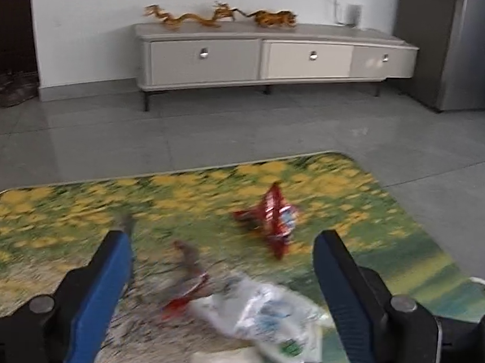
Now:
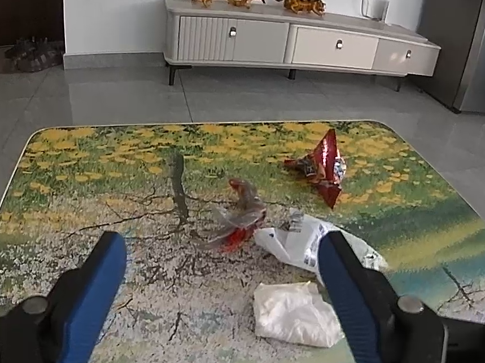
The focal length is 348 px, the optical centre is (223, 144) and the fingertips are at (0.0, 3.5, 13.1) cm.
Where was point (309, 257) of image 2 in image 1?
[243, 326]
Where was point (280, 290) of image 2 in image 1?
[216, 357]
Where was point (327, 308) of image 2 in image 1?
out of view
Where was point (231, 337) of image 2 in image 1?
out of view
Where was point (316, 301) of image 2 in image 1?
out of view
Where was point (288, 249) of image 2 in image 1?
[224, 317]
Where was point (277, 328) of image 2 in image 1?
out of view
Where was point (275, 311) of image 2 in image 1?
out of view
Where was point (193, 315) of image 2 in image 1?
out of view
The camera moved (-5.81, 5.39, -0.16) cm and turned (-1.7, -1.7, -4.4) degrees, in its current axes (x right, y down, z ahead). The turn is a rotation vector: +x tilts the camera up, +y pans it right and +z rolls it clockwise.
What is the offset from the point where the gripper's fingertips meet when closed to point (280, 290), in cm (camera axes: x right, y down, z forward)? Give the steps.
In image 1: (216, 357)
Lens distortion: too large to triangulate
Depth by eye: about 26.0 cm
Right of the camera: about 4.6 cm
Down from the camera: about 11.7 cm
Offset = (right, down, depth) - fingertips = (4.6, 11.7, 26.0) - (0.0, 3.5, 13.1) = (4.6, 8.2, 12.9) cm
Between the fingers? no
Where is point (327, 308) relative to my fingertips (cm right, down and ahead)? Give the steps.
In image 1: out of view, so can't triangulate
Depth by eye: about 25.4 cm
Right of the camera: about 8.5 cm
Down from the camera: about 13.5 cm
Offset = (right, down, depth) - fingertips = (8.5, 13.5, 25.4) - (0.0, 3.5, 13.1) = (8.5, 10.0, 12.3) cm
Between the fingers? no
